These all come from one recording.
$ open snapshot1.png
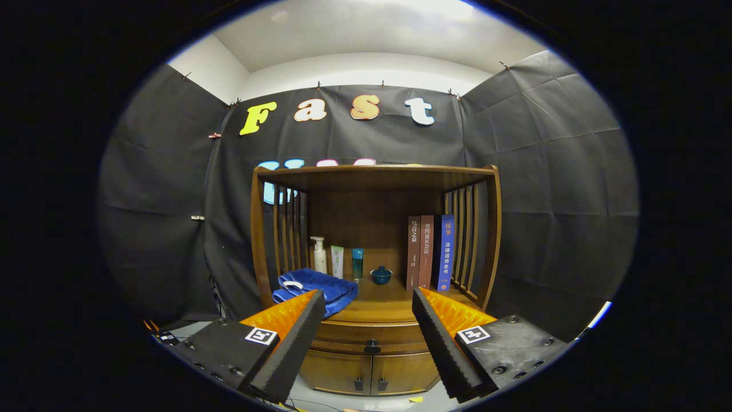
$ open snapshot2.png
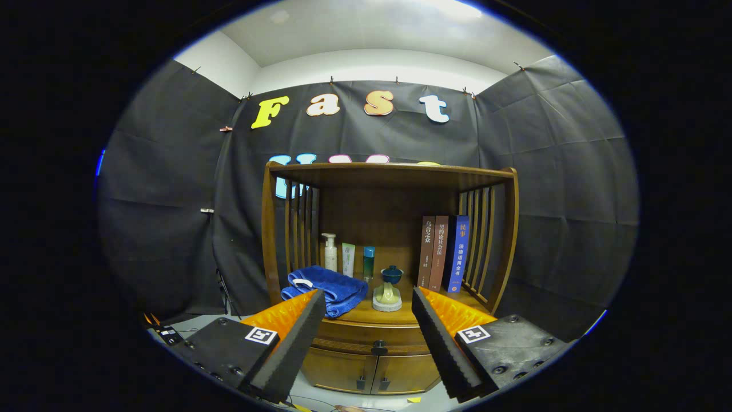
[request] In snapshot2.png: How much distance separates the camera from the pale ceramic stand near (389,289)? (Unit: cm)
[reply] 43.4
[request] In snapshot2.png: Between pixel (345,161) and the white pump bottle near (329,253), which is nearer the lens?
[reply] white pump bottle near (329,253)
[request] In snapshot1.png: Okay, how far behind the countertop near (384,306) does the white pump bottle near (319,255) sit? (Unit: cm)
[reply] 18.1
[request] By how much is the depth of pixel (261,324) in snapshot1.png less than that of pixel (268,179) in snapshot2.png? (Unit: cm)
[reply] 29.7
